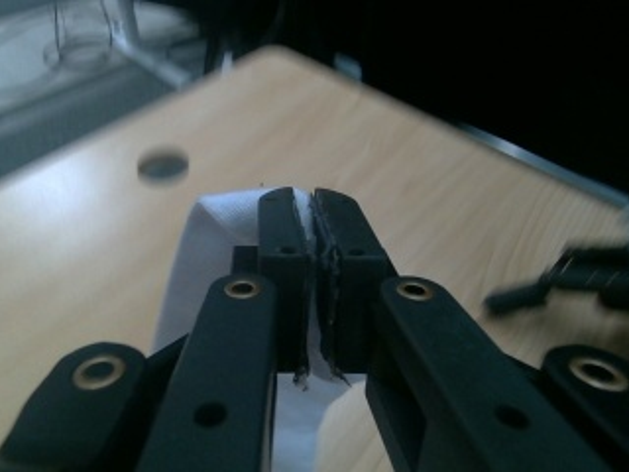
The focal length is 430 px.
Of pixel column 10, row 246 and pixel column 24, row 394, nearest the camera position is pixel column 24, row 394.
In this image, the depth of pixel column 69, row 179 is roughly 375 mm.
By my estimate, pixel column 50, row 87 is 1505 mm from the camera.
Checking pixel column 557, row 305 against pixel column 366, row 166, the farther from the camera turns out to be pixel column 366, row 166.
Pixel column 301, row 181 has a depth from the camera of 408 mm.
The distance separating pixel column 69, row 179 and pixel column 366, row 166 is roughly 284 mm.
Pixel column 50, row 87 and pixel column 24, row 394 are 1628 mm apart.
